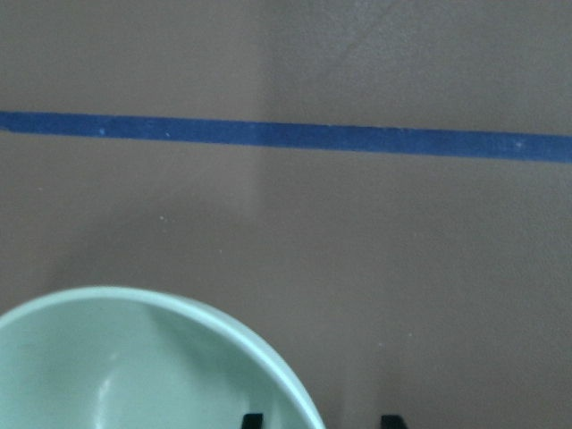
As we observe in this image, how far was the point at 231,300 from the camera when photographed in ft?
0.55

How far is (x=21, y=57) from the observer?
0.19m

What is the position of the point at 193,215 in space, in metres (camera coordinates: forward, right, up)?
(0.171, -0.039, -0.001)

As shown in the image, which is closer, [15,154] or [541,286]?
[541,286]

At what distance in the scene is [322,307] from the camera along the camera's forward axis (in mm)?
161

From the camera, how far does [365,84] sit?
16.2cm

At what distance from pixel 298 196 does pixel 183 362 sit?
8.2 centimetres

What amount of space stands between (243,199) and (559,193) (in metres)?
0.12

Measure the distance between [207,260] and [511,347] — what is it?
0.12m

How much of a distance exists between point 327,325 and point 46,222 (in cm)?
12.9

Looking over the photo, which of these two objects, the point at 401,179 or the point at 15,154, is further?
the point at 15,154

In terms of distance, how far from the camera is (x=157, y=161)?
17.4cm

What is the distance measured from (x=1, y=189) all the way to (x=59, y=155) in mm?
32

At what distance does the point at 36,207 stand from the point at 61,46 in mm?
73

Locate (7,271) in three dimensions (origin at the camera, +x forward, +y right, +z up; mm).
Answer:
(182, -124, -26)

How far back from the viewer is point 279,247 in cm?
16.5

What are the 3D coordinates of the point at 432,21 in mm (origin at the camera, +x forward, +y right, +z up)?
(159, 56, 74)

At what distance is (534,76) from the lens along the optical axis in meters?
0.15

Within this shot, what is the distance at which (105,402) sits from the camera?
0.561 feet

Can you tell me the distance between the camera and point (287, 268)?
0.16 meters

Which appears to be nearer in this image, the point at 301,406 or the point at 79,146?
the point at 301,406
